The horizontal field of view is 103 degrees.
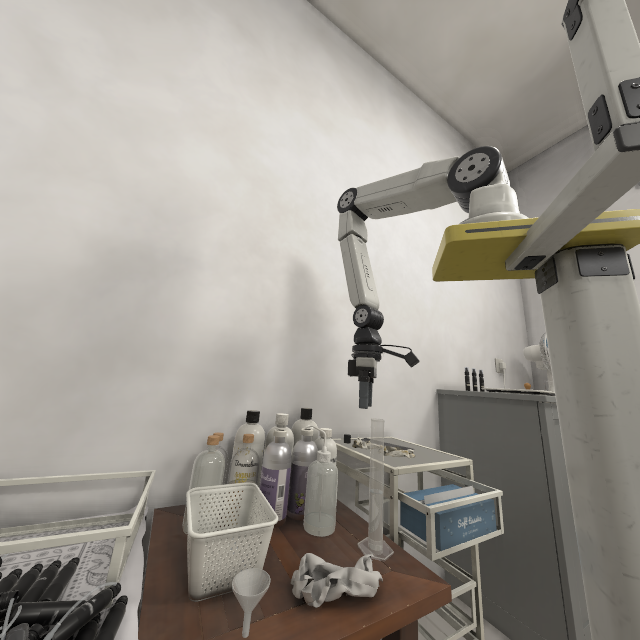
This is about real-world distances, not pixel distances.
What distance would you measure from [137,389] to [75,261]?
35.6 centimetres

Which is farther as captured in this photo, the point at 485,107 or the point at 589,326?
the point at 485,107

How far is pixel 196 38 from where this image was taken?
36.17 inches

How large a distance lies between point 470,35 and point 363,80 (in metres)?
0.596

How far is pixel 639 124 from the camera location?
0.715ft

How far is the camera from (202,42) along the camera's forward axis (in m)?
0.928

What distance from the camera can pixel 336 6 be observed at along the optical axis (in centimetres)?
127.5

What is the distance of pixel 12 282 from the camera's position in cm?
57.5

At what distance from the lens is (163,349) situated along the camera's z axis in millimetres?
696

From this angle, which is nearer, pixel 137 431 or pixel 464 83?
pixel 137 431

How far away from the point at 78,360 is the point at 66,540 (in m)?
0.411

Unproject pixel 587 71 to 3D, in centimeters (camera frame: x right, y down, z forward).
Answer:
(27.8, -25.9, 26.4)

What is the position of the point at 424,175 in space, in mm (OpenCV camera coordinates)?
(218, -301, 529)

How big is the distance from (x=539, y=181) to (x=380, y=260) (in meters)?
1.727

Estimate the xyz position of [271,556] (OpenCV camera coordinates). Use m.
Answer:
(-0.091, 0.442, 0.474)

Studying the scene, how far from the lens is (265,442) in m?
0.714

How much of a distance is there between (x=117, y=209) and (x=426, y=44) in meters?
1.795

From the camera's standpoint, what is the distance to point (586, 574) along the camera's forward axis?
1.084 ft

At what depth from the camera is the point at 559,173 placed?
1.809 m

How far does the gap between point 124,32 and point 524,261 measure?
130.1 cm

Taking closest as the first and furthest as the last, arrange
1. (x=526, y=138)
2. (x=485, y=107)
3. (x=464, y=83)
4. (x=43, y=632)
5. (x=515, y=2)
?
(x=43, y=632) < (x=515, y=2) < (x=464, y=83) < (x=485, y=107) < (x=526, y=138)

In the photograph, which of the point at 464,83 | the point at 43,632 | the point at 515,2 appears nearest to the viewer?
the point at 43,632
